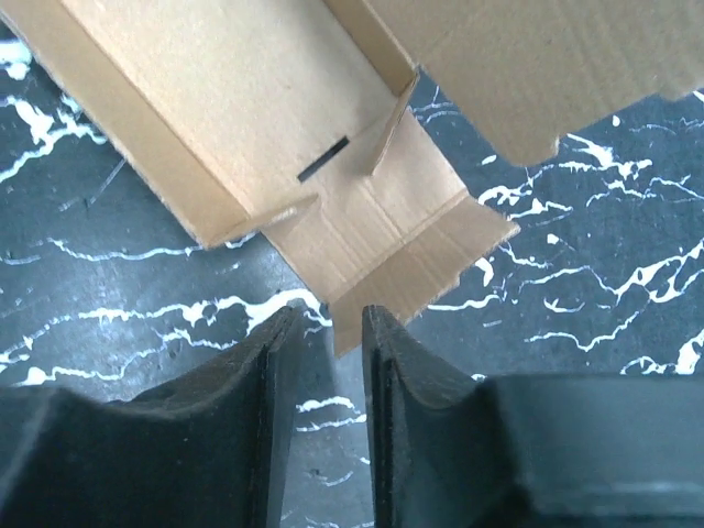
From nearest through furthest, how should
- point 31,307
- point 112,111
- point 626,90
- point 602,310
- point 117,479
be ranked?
point 117,479, point 626,90, point 112,111, point 31,307, point 602,310

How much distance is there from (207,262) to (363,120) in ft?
0.324

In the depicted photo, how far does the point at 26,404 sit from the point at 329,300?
18.1 centimetres

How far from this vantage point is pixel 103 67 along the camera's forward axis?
0.181 m

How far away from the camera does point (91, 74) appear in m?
0.169

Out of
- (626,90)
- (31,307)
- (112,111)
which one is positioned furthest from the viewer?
(31,307)

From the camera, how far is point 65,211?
0.625 ft

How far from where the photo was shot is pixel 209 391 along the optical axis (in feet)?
0.244

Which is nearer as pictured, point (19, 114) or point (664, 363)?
point (19, 114)

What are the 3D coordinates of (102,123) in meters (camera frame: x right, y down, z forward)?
(-0.089, -0.051, 0.152)

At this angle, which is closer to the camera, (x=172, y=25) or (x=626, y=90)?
(x=626, y=90)

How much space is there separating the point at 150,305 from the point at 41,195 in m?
0.067

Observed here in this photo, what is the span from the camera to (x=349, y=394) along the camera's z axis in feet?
0.708

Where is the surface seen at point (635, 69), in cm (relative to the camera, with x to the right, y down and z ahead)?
(6.3, -4.4, 9.6)

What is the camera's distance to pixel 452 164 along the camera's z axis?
9.37 inches

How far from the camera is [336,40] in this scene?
195mm

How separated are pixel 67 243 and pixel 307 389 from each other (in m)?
0.128

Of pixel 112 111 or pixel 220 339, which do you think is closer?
pixel 112 111

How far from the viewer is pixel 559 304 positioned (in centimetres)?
24.9

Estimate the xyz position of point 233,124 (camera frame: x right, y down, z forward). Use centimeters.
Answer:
(-5.5, -6.6, 19.9)

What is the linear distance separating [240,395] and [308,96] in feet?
0.517

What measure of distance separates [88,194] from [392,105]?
0.471 feet

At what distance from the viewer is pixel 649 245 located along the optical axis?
0.267 meters
